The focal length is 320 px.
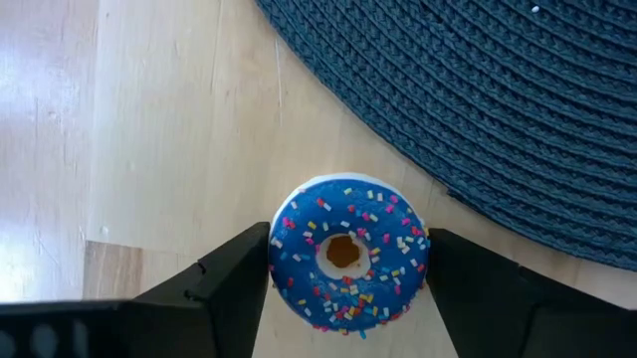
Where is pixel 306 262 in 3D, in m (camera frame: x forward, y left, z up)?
(0.088, 0.004, -0.022)

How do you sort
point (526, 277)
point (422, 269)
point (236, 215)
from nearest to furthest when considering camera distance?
1. point (526, 277)
2. point (422, 269)
3. point (236, 215)

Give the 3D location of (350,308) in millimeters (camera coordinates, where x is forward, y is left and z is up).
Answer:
(87, -8, -34)

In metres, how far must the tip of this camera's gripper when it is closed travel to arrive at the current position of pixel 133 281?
0.080

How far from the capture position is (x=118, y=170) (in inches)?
4.41

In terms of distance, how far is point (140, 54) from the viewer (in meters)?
0.108

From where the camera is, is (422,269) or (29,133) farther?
(29,133)

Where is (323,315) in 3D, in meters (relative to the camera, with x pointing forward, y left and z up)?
(0.088, -0.001, -0.036)

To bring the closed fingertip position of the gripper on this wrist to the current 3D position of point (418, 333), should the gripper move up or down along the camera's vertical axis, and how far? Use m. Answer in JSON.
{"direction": "down", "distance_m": 0.032}

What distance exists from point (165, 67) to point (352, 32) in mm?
63

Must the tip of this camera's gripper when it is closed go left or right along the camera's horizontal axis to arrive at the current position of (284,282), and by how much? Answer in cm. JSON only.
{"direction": "left", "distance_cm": 2.0}

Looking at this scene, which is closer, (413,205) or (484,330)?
(484,330)

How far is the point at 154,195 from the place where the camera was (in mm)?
112

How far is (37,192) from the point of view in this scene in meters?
0.115

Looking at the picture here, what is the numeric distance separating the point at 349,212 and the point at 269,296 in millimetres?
50

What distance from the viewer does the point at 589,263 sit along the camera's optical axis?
103 mm

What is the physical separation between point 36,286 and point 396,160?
0.456ft

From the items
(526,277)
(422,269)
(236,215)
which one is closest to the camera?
(526,277)

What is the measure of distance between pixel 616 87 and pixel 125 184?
0.531 feet

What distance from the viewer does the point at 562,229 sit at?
0.324 feet

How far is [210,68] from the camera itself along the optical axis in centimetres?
10.6

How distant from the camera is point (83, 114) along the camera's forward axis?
0.365ft

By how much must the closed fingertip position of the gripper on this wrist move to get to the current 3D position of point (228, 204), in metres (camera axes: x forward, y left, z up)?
(0.000, 0.042, 0.012)

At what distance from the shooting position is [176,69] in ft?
0.352

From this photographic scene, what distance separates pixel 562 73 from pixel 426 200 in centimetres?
5.6

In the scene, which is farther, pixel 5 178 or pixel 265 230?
pixel 5 178
